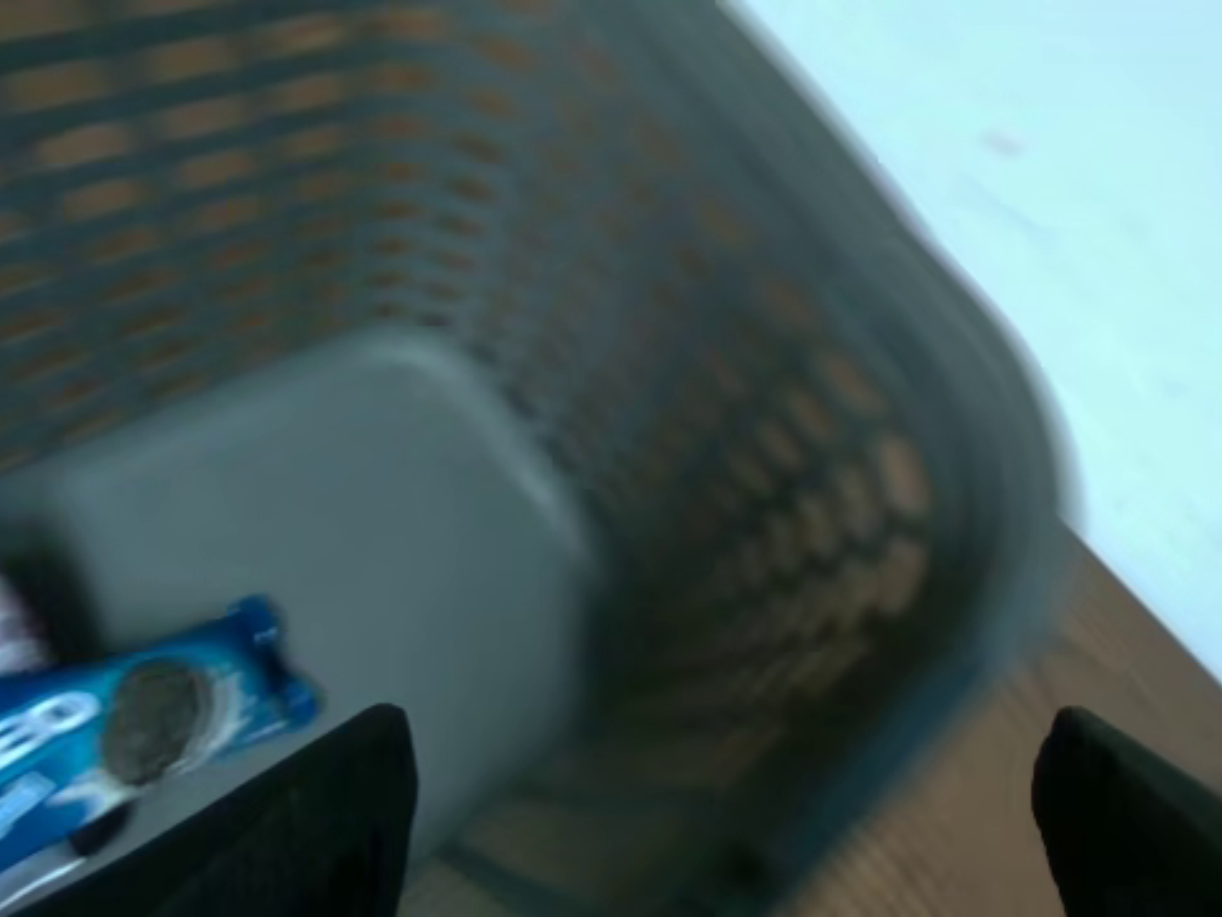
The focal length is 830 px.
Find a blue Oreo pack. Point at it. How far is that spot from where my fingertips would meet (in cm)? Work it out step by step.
Where the fingertips would meet: pixel (712, 752), depth ≈ 9.5 cm
Blue Oreo pack: pixel (44, 742), depth ≈ 26.8 cm
Forward = object depth - fingertip depth = 26.8 - 9.5 = 17.3 cm
Right of the fingertips ≈ -22.1 cm
Down from the fingertips ≈ 5.9 cm
Total distance = √(forward² + right² + down²) = √(17.3² + (-22.1)² + 5.9²) = 28.7 cm
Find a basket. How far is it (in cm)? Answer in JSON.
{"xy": [441, 332], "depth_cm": 43.4}
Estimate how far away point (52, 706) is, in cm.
27.3
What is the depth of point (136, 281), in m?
0.30
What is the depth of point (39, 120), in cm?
23.7
